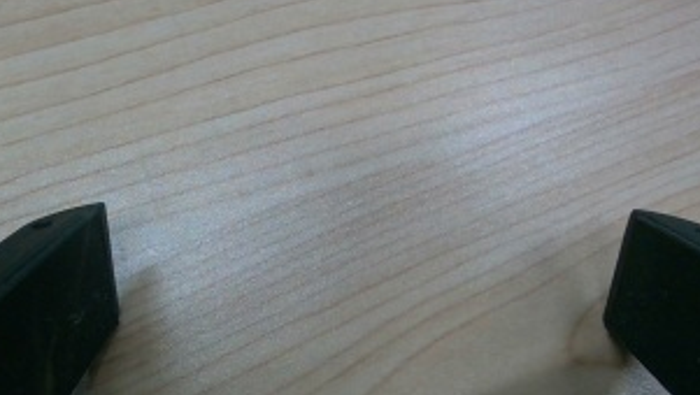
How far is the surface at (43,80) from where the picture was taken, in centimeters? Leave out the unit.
12.1

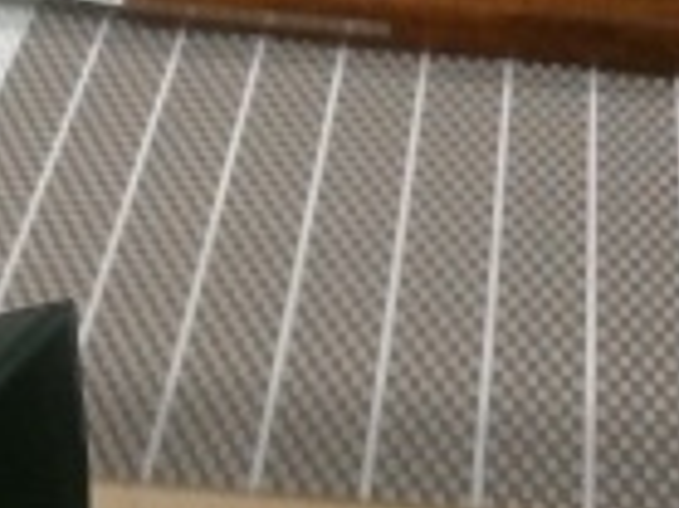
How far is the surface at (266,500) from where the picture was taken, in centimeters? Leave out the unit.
11.8

